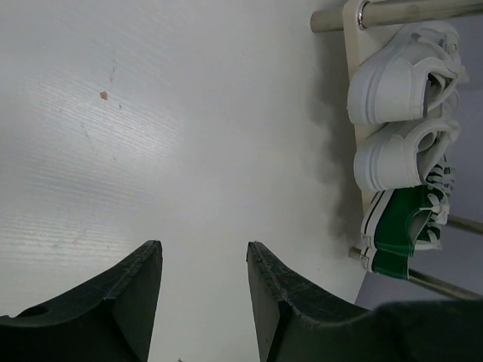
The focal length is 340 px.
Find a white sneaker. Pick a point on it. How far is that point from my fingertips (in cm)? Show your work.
Where the fingertips would meet: pixel (204, 246), depth: about 14.9 cm
White sneaker: pixel (390, 91), depth: about 36.6 cm
Forward = object depth - fingertip depth = 36.6 - 14.9 = 21.7 cm
Right of the fingertips: about 19.7 cm
Down from the fingertips: about -14.7 cm
Total distance = sqrt(forward^2 + right^2 + down^2) = sqrt(21.7^2 + 19.7^2 + (-14.7)^2) = 32.8 cm
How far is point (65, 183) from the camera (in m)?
0.270
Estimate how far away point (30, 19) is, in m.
0.224
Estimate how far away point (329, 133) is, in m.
0.514
